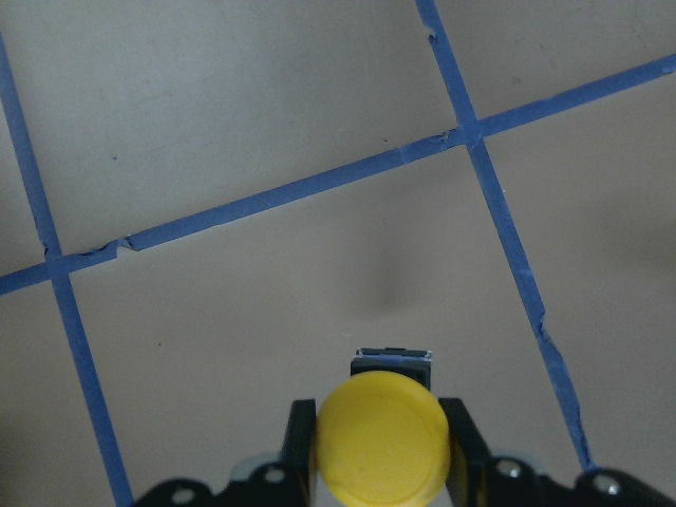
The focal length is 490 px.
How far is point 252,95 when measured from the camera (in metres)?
0.28

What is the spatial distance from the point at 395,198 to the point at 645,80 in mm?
151

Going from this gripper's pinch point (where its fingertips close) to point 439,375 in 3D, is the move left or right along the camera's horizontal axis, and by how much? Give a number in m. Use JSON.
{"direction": "right", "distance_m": 0.041}

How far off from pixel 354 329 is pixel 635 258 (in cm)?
15.5

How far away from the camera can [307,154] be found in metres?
0.27

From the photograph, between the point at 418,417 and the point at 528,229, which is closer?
the point at 418,417

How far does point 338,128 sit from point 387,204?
0.166 ft

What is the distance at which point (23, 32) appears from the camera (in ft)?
0.94

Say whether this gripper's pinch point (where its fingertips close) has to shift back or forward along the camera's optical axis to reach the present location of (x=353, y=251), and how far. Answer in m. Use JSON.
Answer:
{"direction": "forward", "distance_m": 0.109}

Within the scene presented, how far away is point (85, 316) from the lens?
27.3cm

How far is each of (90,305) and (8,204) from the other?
0.08 metres

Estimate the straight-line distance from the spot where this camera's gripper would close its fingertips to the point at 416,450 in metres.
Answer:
0.02

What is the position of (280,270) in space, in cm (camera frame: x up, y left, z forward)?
(-1.0, 3.3, 27.0)

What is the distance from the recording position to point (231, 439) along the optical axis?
265 millimetres

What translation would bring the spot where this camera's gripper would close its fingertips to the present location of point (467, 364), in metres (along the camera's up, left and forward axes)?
(-0.002, -0.056, 0.102)

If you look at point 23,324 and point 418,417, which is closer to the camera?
point 418,417

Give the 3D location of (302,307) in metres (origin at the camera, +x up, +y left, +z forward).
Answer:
(-0.030, 0.021, 0.268)

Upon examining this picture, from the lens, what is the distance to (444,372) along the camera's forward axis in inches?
10.32

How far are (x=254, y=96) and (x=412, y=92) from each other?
89 mm

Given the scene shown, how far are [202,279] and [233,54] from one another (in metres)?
0.13

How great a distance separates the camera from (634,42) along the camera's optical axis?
27.0 cm

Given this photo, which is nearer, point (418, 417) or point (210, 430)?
point (418, 417)

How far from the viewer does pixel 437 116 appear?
0.892 feet

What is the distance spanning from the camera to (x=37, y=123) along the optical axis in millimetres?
282

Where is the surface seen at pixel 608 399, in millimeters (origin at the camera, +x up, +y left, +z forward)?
(-77, -141, 257)
